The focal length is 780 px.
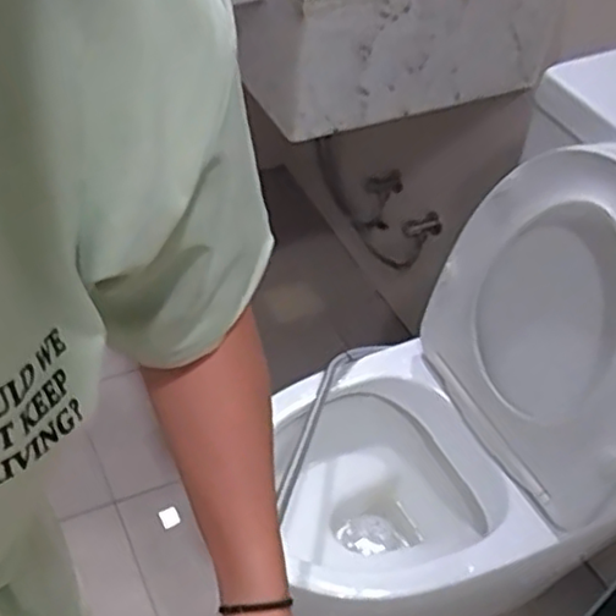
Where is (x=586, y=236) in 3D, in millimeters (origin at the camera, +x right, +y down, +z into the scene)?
(313, -78, 940)

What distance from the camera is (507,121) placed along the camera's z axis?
1.54 meters

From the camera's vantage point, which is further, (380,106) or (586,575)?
(586,575)

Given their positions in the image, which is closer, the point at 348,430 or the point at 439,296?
the point at 439,296

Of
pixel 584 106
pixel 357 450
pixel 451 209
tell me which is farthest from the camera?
pixel 451 209

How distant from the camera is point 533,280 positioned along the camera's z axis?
3.329 ft

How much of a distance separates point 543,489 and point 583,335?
0.22 meters

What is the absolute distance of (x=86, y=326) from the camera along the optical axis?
0.890 feet

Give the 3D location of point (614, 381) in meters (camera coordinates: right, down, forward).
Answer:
(0.339, 0.085, 0.907)

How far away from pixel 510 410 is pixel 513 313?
0.13 m

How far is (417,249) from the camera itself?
174.3 cm

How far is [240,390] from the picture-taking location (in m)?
0.48

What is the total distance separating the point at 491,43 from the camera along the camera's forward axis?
1.18 m

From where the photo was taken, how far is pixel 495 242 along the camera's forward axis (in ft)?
3.51

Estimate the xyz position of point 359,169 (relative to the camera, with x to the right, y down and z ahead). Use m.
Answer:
(0.108, -0.294, 1.740)

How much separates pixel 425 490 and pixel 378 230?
73.3cm

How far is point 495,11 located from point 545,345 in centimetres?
47.0

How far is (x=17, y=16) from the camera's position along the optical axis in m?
0.21

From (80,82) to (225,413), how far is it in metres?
0.28

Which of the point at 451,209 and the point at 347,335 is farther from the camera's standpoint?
the point at 347,335

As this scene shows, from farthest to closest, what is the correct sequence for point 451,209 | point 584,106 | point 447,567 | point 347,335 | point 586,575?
1. point 347,335
2. point 451,209
3. point 586,575
4. point 447,567
5. point 584,106

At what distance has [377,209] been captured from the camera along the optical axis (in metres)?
1.76

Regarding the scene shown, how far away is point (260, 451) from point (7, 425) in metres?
0.26
